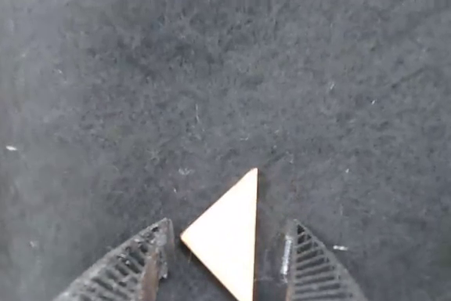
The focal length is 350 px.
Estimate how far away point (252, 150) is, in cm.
12.2
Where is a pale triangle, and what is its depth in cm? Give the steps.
Pixel: (220, 237)
Endpoints: (181, 237), (254, 240)
Apparent size = √((254 - 181)² + (240 - 237)²) = 73 px
True size ≈ 2.5 cm
Depth = focal length · true size / apparent size = 350 · 2.5 / 73 = 12.0 cm
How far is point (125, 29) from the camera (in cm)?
12.1
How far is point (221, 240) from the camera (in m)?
0.12
